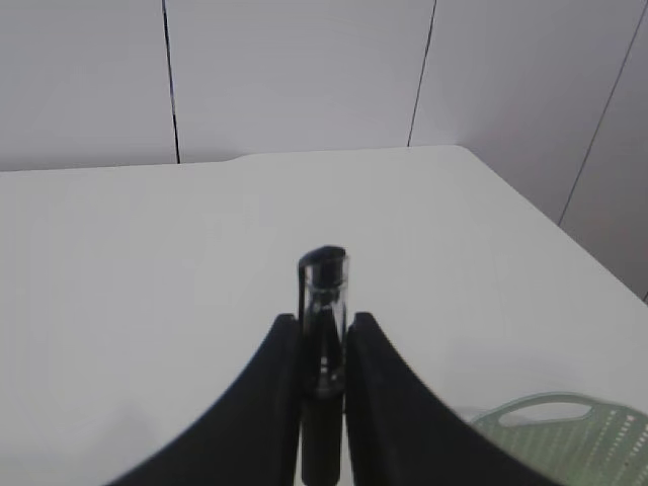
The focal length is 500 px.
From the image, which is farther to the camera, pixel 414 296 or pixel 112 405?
pixel 414 296

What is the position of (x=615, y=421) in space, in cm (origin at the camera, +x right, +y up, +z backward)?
(19.5, -13.4, -33.9)

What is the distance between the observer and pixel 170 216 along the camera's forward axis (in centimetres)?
63.8

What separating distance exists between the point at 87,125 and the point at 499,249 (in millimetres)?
584

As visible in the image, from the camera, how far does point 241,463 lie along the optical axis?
64 millimetres

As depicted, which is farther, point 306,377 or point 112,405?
point 112,405

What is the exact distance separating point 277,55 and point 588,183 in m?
0.698

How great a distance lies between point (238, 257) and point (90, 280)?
0.156 meters

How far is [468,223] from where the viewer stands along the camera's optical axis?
67.9 cm

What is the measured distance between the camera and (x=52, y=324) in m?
0.473

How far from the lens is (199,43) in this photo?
67.6 centimetres

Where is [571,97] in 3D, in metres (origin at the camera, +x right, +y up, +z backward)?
(0.436, 0.225, -0.891)

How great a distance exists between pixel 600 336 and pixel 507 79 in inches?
18.96

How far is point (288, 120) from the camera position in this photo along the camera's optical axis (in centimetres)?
77.7

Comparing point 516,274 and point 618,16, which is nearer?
point 516,274

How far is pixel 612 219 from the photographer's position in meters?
1.101

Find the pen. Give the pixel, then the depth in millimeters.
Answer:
(322,318), 109 millimeters

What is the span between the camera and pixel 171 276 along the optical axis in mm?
543
